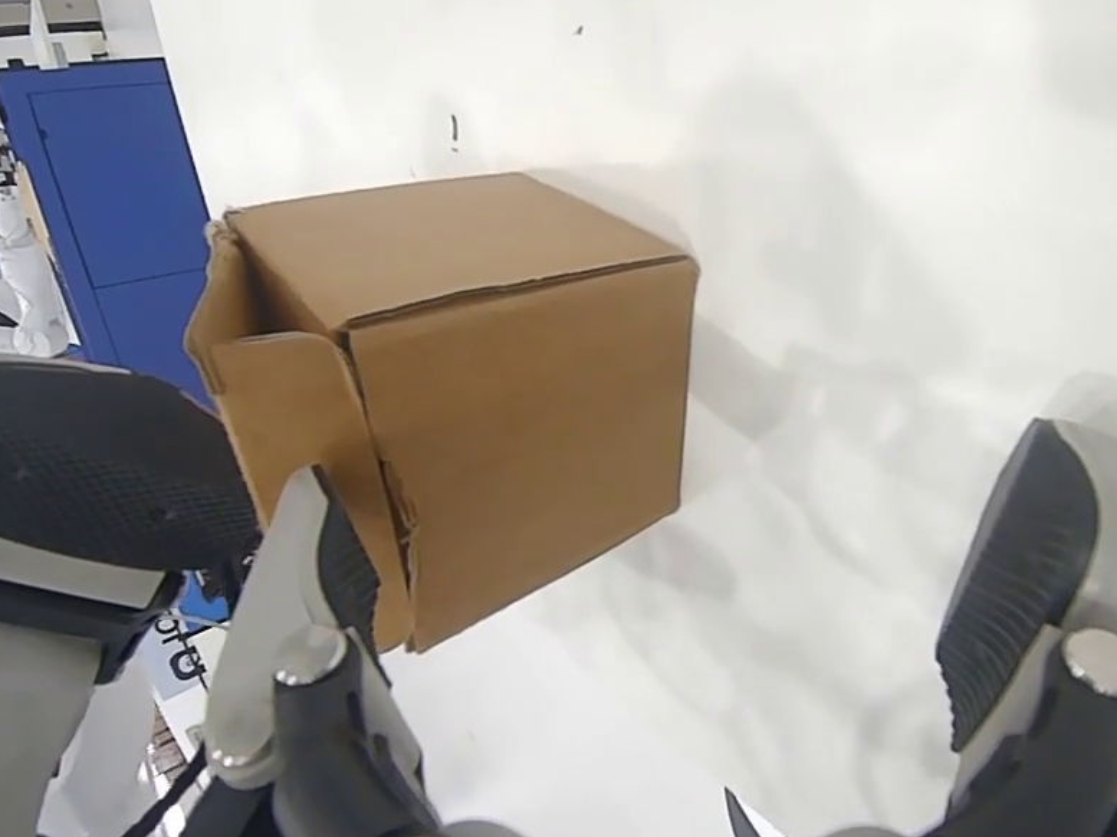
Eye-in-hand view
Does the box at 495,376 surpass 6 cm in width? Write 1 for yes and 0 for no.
1
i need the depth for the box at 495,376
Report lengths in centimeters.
around 13.1 cm
